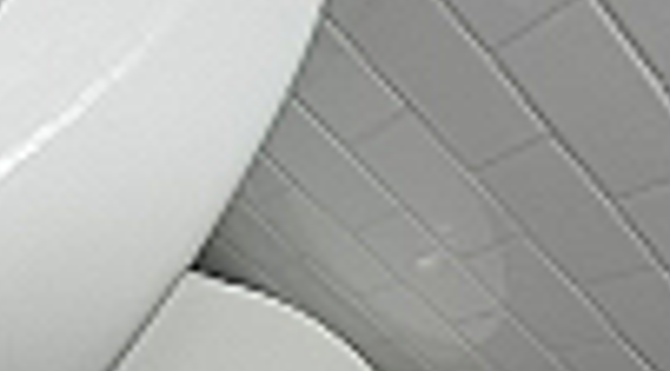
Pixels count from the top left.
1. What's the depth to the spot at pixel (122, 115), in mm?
roughly 184 mm
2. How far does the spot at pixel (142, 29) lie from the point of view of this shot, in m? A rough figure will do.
roughly 0.20 m
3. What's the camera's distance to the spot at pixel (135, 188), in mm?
roughly 181 mm
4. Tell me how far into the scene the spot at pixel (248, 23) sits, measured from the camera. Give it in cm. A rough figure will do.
roughly 23 cm
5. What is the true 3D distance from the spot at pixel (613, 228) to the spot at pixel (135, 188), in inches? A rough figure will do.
roughly 16 in
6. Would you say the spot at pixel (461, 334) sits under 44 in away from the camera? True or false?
true
